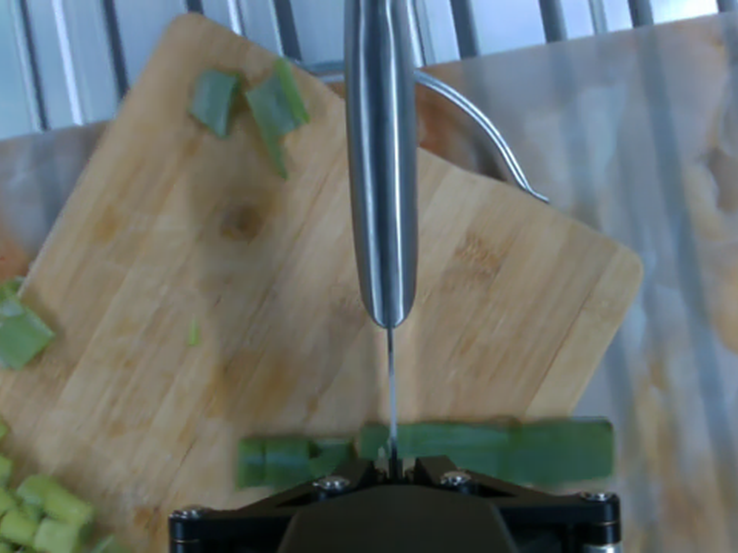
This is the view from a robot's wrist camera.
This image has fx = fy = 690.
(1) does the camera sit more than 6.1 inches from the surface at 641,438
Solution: yes
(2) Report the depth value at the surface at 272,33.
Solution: ~32.4 centimeters
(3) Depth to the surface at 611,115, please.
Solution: ~31.3 centimeters
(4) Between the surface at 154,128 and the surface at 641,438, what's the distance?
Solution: ~25.7 centimeters
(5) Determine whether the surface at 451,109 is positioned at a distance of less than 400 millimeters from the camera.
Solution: yes
